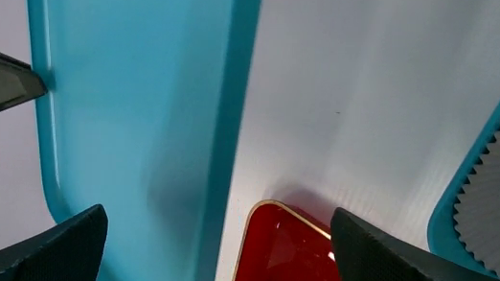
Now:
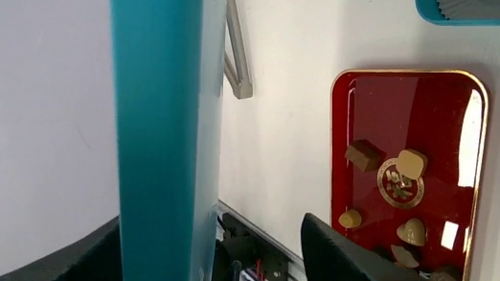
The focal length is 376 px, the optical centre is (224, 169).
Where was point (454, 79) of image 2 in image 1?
out of view
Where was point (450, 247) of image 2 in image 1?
out of view
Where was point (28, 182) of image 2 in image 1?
out of view
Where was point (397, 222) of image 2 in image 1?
out of view
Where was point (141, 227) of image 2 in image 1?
on the gripper
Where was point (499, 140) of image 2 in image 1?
out of view
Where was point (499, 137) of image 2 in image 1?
out of view
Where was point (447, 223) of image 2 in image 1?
out of view
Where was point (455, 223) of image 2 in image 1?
out of view
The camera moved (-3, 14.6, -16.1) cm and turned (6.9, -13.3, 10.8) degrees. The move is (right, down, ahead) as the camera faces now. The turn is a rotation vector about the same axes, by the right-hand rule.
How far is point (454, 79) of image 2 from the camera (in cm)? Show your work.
Same point in image 1: out of view, so can't triangulate
Estimated depth ≈ 31.9 cm
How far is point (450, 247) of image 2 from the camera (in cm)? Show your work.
Same point in image 1: out of view, so can't triangulate
Estimated depth ≈ 35.9 cm
